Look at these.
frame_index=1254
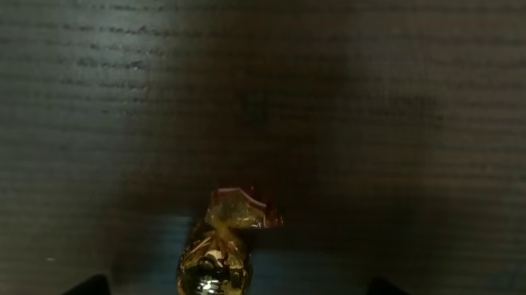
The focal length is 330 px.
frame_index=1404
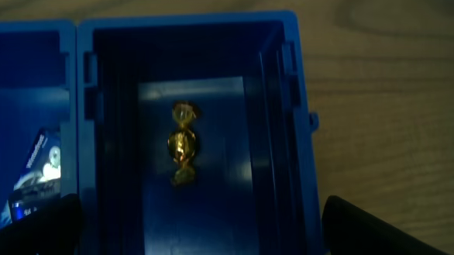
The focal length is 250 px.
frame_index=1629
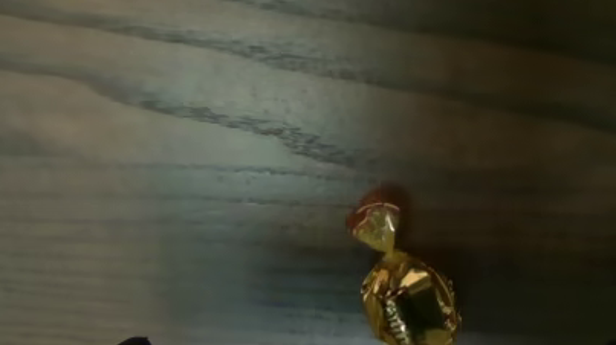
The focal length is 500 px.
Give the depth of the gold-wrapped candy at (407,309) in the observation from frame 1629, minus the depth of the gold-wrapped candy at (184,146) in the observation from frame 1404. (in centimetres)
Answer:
-5.5 centimeters
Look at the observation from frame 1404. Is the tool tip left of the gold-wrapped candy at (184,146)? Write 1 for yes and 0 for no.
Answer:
0
